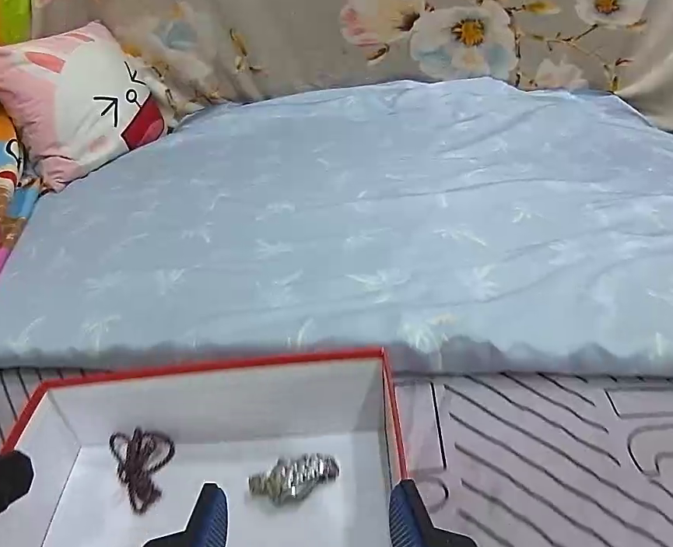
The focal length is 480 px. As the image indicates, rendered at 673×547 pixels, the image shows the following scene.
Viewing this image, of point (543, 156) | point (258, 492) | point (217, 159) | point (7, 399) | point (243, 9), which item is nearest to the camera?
point (258, 492)

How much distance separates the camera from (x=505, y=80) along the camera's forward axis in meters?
0.95

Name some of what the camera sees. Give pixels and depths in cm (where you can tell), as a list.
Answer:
- red-rimmed white box (392, 447)
- striped mat (616, 517): 21.1 cm
- silver metal bracelet (296, 476)
- dark bead string (141, 467)

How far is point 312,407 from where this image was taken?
0.925 ft

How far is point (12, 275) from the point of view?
1.601ft

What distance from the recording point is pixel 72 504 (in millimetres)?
254

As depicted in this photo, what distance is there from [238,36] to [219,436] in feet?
2.99

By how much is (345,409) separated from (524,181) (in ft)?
1.33

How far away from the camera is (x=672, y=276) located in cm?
36.7

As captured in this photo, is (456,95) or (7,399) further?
(456,95)

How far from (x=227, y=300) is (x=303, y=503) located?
182 millimetres

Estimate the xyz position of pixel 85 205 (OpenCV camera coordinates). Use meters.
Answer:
(-0.368, -0.117, 0.652)

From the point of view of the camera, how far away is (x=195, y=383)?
273 mm

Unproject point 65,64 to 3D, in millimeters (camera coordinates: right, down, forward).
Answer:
(-498, -432, 765)

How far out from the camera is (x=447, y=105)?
2.880 ft

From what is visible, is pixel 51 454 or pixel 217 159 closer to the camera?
pixel 51 454

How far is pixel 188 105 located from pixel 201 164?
42.4 cm

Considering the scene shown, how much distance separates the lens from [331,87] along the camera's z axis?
3.339 ft
